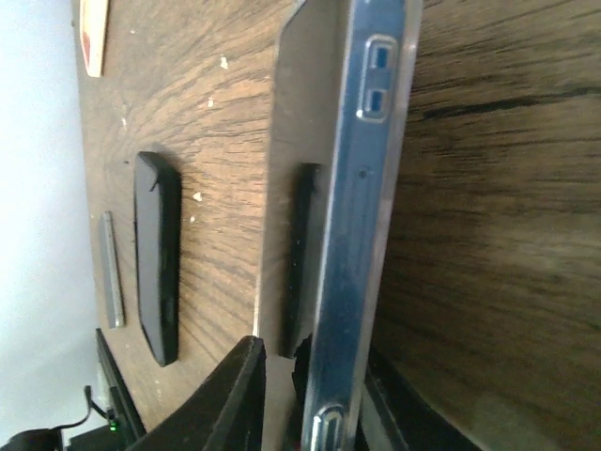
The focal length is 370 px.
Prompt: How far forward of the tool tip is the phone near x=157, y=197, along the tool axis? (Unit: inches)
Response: About 5.5 inches.

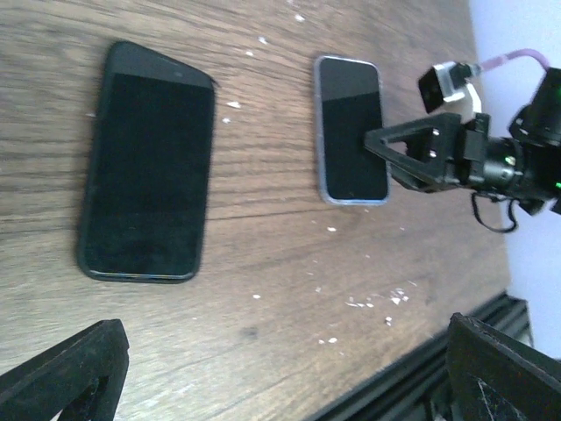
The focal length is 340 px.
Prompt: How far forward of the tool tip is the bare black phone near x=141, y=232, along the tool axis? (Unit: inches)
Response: About 4.5 inches.

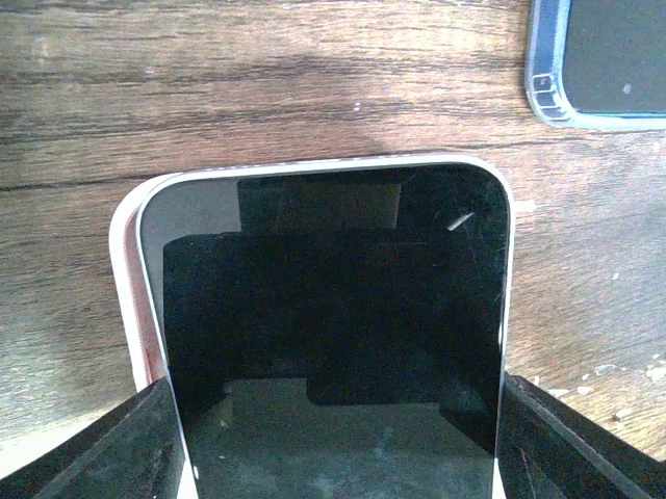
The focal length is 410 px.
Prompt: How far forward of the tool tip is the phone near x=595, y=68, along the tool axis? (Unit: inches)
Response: About 1.9 inches.

